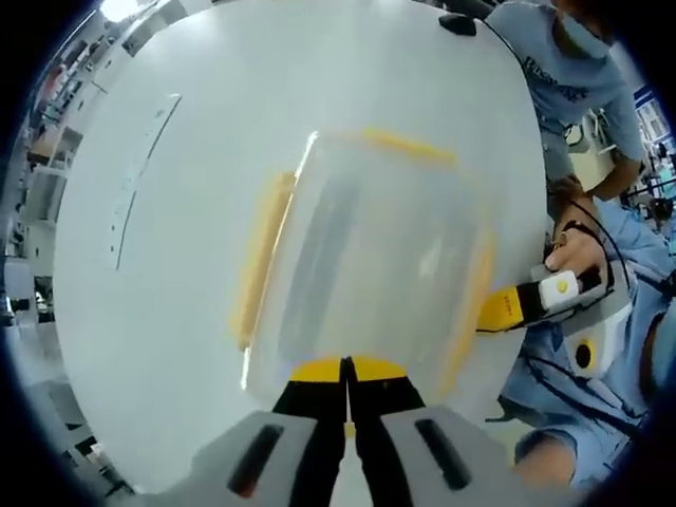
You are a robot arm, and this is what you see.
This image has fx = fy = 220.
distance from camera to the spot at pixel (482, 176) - 0.20 m
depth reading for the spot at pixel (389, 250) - 0.20 m
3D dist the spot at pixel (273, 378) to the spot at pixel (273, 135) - 0.26 m
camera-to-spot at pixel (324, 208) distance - 0.20 m
